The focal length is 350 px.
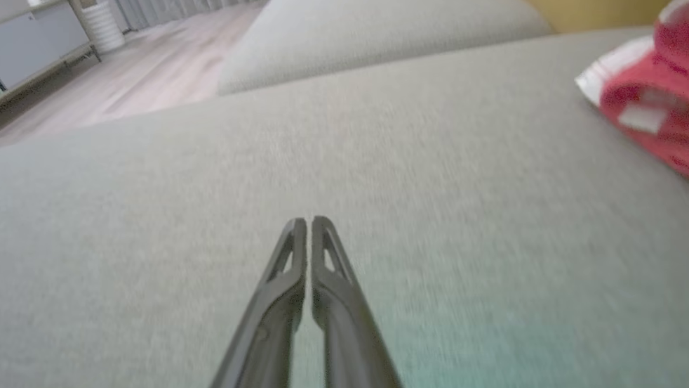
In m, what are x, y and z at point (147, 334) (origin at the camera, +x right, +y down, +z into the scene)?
(-0.094, 0.068, 0.154)

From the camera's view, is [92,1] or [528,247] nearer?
[528,247]

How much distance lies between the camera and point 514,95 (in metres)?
0.266

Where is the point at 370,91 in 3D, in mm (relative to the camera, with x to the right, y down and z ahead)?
(23, -91, 312)

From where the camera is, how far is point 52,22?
2098 mm

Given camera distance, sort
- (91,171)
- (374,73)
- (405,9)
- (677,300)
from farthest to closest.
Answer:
1. (405,9)
2. (374,73)
3. (91,171)
4. (677,300)

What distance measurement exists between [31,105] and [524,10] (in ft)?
8.858

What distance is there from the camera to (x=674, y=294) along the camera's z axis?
140 mm

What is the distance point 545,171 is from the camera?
197 mm

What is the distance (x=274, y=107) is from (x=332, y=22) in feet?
1.185

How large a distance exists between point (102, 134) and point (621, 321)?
0.448 meters

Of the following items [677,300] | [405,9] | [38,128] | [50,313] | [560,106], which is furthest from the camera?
[38,128]

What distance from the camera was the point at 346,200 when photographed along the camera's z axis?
20.0 centimetres

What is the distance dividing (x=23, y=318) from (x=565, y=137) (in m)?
0.330

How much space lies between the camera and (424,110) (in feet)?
0.872

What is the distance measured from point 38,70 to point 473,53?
2689mm

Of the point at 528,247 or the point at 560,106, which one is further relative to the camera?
the point at 560,106

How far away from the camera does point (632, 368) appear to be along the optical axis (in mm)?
124

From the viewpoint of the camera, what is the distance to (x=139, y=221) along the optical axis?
215 mm

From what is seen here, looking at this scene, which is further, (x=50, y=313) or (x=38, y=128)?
(x=38, y=128)

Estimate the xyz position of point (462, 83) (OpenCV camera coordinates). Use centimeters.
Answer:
(9.5, -9.0, 29.6)

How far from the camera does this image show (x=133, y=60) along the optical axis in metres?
2.341

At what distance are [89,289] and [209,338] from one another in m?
0.089
